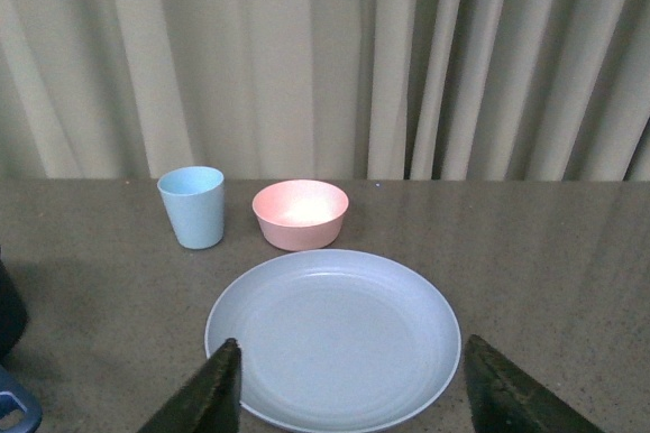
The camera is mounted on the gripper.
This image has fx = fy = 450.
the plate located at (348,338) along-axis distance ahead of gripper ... 245mm
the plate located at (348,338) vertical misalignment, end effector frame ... 213mm down
